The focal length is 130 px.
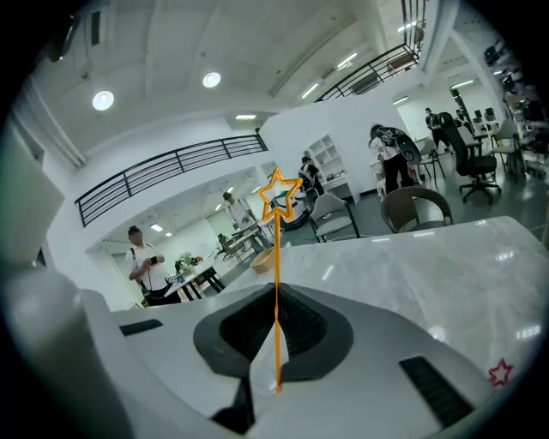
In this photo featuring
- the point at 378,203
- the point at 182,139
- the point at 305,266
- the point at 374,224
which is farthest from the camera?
the point at 182,139

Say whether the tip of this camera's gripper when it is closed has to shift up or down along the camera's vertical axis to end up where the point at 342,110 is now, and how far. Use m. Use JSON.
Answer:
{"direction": "up", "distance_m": 2.744}

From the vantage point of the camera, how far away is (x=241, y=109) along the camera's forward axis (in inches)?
169.87

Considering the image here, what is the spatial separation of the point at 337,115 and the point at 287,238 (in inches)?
134.05

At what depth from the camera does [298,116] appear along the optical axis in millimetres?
3101

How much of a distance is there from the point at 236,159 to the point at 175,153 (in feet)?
5.91

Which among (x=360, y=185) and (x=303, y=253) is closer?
(x=303, y=253)

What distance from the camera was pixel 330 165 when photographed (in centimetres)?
329.3

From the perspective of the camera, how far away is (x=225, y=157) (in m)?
3.76

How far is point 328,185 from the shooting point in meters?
3.32

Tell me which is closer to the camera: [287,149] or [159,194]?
[159,194]

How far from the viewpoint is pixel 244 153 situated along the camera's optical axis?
418.5cm

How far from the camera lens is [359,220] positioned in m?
2.16

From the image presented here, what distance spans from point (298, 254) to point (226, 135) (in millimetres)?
5036

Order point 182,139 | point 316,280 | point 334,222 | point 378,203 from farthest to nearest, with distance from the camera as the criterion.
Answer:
1. point 182,139
2. point 378,203
3. point 334,222
4. point 316,280

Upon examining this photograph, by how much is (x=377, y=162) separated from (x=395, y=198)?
7.238 ft

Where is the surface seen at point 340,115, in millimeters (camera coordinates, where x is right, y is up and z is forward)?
(1545, 2586, 2445)

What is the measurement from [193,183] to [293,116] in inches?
134.57

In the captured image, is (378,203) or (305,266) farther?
(378,203)

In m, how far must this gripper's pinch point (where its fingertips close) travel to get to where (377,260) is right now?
0.39

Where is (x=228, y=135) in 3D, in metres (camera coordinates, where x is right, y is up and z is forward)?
(-1.773, 3.095, 4.029)

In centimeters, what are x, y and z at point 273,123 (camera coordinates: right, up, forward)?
(-14.6, 327.6, 374.9)

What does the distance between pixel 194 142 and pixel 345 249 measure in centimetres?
482.3

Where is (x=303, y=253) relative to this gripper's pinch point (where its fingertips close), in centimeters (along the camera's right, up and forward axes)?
(13.6, -10.9, 52.6)

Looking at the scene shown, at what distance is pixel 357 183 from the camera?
301.2 cm

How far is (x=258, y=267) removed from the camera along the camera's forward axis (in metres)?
0.66

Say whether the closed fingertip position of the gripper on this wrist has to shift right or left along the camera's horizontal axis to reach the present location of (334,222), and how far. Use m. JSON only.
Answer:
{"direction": "right", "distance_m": 0.723}
